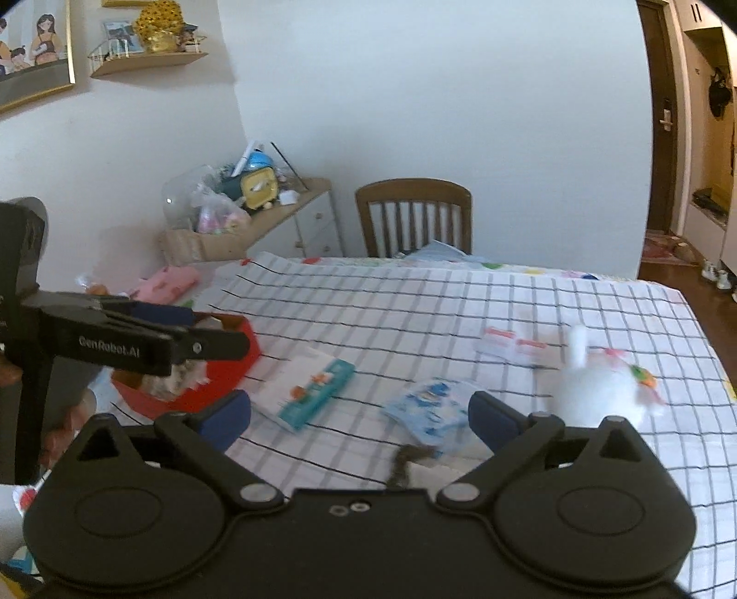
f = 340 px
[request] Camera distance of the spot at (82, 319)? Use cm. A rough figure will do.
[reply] 12 cm
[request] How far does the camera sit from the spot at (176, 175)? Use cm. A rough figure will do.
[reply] 97 cm
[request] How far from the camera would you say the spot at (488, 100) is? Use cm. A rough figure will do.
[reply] 94 cm
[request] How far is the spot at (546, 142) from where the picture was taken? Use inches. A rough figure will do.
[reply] 37 in
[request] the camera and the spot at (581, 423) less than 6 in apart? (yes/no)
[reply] No
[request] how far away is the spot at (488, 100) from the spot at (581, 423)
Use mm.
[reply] 1093 mm
